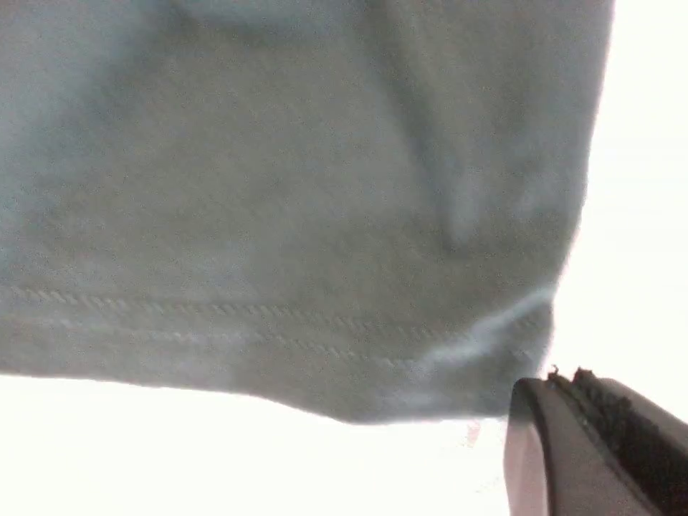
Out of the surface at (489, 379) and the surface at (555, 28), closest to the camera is the surface at (555, 28).
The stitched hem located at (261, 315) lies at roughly 13.6 cm from the camera.
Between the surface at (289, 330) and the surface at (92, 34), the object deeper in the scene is the surface at (289, 330).
